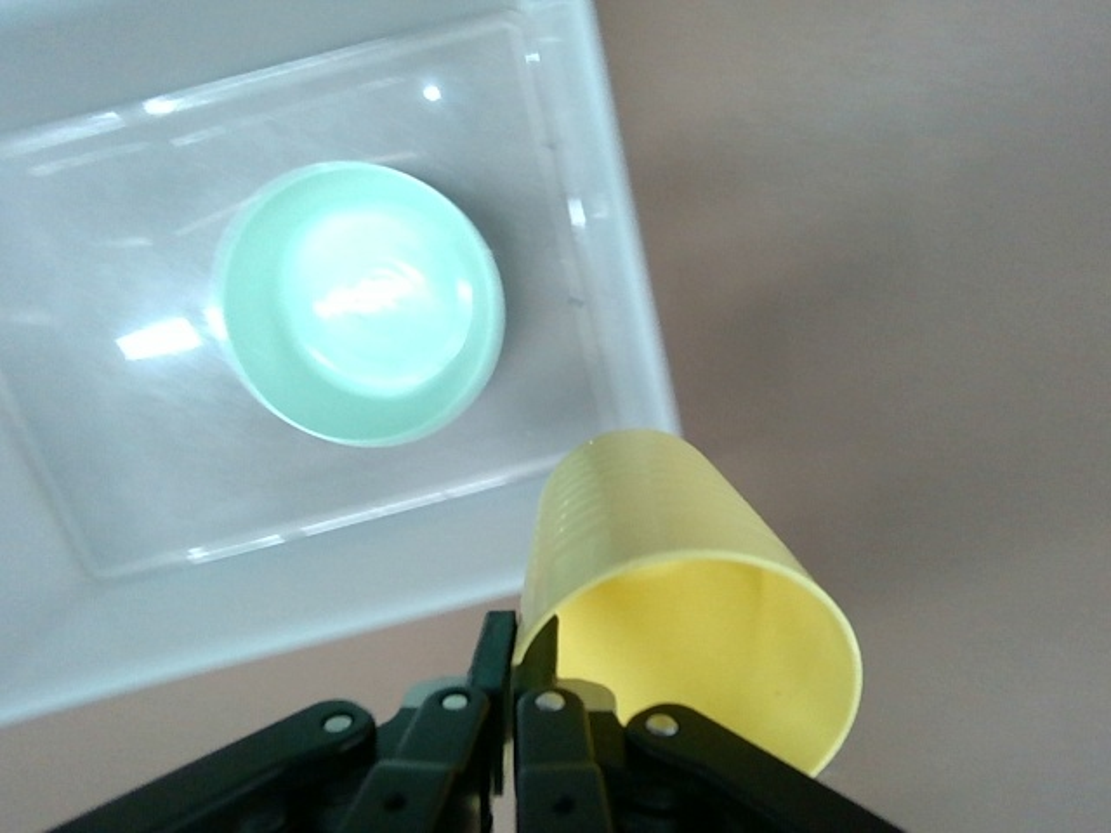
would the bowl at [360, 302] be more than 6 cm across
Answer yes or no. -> Yes.
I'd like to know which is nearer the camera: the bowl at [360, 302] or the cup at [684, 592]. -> The cup.
